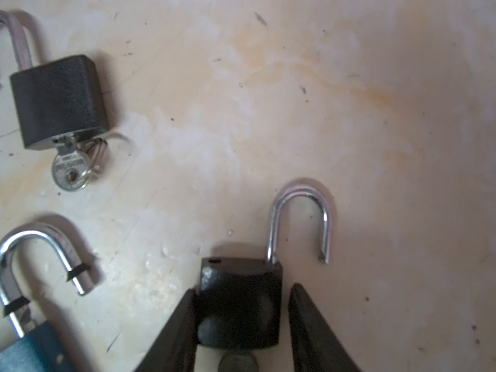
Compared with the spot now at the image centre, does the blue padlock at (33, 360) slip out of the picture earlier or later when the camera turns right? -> earlier
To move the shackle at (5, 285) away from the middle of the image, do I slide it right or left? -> left
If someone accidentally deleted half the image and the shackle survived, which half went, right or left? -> right
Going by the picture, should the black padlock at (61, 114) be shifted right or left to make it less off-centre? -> right
